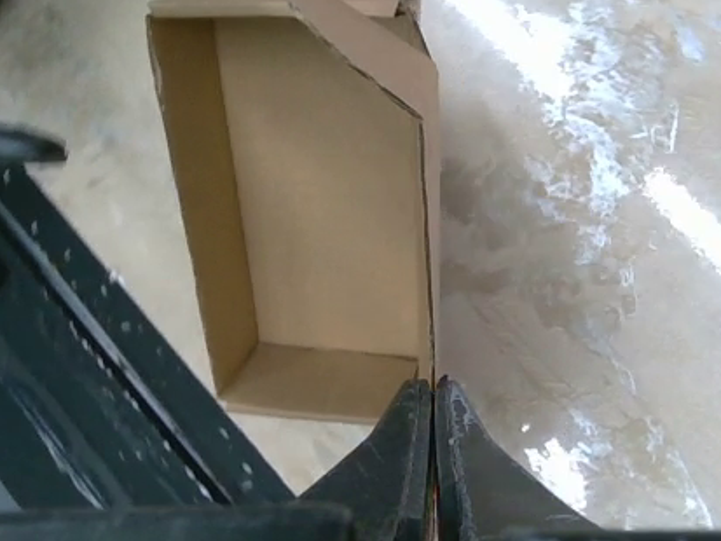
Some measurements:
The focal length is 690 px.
i need the depth for the spot at (575, 34) -> About 328 millimetres.
Looking at this photo, what's the depth of the spot at (653, 145)? -> About 315 millimetres.
What's the range from the camera to the spot at (304, 292)? -> About 344 millimetres.
From the camera, how far is the spot at (449, 232)? -> About 353 millimetres.
